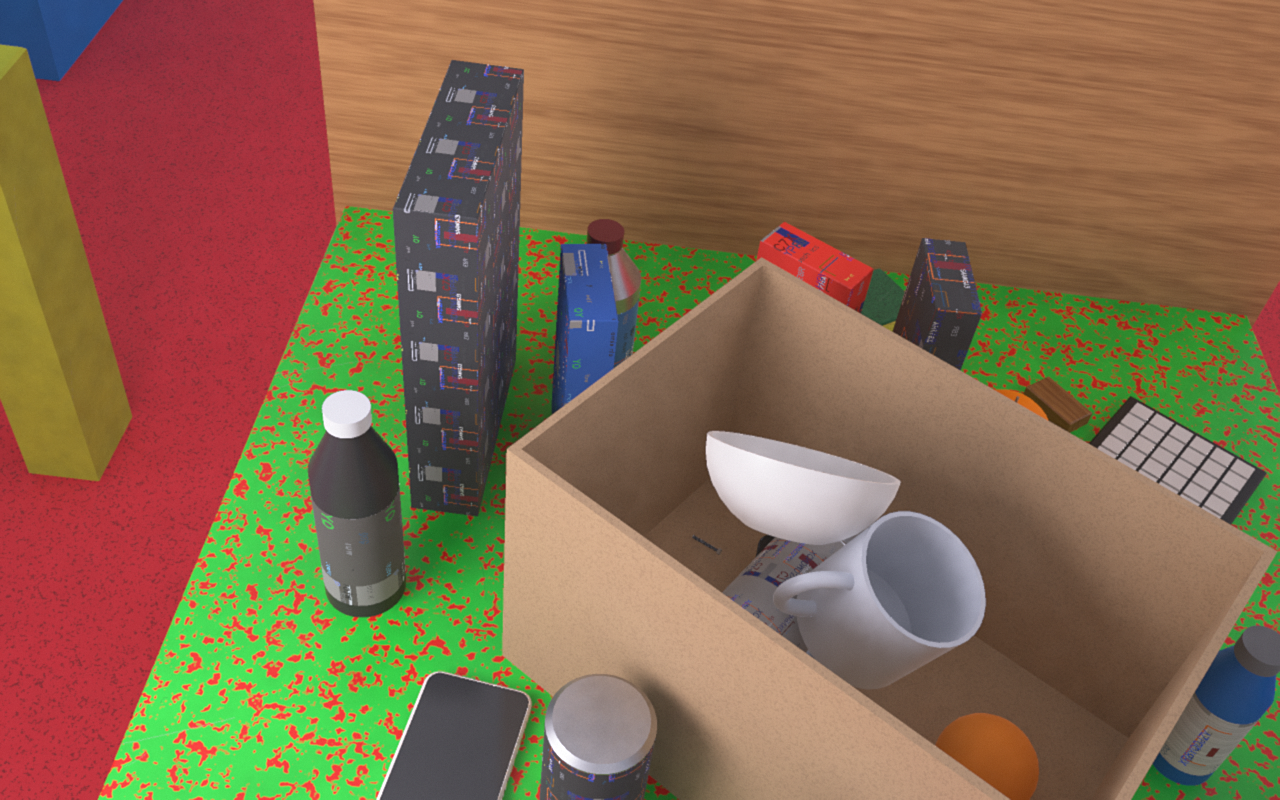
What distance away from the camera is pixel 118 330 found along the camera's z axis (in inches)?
80.67

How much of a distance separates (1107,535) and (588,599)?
339mm

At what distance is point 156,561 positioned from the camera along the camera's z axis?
1735 mm

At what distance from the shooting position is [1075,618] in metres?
0.861

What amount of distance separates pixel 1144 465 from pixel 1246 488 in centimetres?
8.8

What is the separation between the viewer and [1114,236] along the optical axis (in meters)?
1.194

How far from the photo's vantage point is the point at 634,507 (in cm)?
92.9

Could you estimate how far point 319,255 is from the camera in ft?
7.313

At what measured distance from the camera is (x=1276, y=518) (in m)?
1.056

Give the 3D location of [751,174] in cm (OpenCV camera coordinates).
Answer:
(10.6, -21.4, 117.7)

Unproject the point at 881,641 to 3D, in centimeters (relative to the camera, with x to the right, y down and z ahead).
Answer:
(14.1, 14.1, 72.5)

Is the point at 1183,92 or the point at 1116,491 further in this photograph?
the point at 1183,92

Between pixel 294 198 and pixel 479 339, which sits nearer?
pixel 479 339

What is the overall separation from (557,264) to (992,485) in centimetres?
51.8

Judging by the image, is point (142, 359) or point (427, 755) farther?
point (142, 359)

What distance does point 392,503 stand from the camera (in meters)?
0.839

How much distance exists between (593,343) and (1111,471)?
361mm
